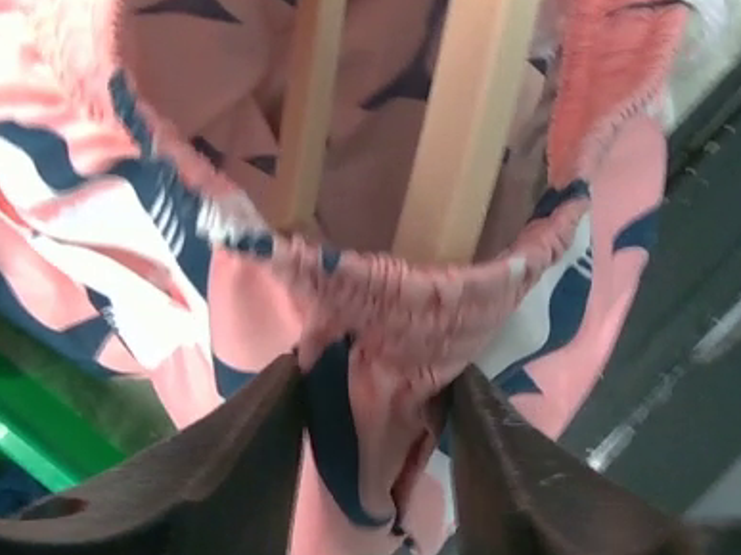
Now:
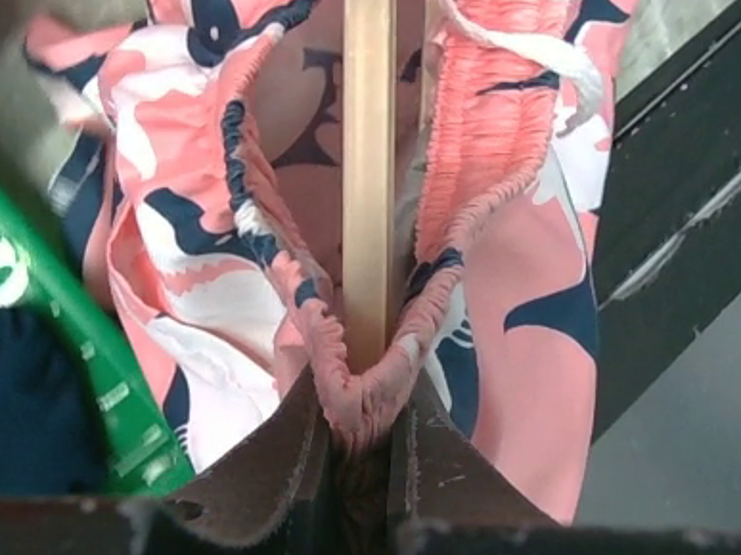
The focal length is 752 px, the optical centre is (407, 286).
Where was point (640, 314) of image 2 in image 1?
[730, 371]
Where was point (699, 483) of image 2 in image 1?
out of view
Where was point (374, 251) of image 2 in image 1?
moved
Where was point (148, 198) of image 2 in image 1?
moved
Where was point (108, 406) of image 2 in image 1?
hidden
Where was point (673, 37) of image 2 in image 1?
out of view
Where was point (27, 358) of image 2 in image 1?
hidden
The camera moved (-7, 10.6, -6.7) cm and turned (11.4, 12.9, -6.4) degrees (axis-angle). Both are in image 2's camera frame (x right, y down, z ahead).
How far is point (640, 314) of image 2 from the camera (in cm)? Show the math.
In image 1: (730, 371)
Lens distortion: small
Corrected for the turn = (730, 371) rotated by (-11.4, -12.9, 6.4) degrees = (535, 543)
Shift in y = 543 - 314 = 229 px
Pixels from centre = 543 - 286 = 257 px
Depth = (focal length · move down - pixels from centre · move ahead) / shift = (752 · 10.6 - 257 · (-6.7)) / 229 = (7971.2 - (-1721.9)) / 229 = 9693.1 / 229 = 42.3 cm
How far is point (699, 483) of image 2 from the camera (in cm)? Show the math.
In image 1: out of view, so can't triangulate
Estimated depth ≈ 43.7 cm
